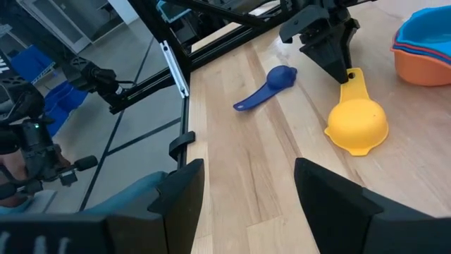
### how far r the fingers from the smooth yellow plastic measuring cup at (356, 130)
roughly 18.8 centimeters

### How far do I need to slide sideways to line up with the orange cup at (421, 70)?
21.0 centimeters to the right

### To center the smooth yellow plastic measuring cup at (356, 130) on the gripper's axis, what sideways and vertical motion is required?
12.9 centimeters to the right / 3.2 centimeters down

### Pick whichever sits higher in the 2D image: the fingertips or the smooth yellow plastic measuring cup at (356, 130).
the smooth yellow plastic measuring cup at (356, 130)

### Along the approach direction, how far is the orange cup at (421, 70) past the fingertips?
roughly 16.8 centimeters

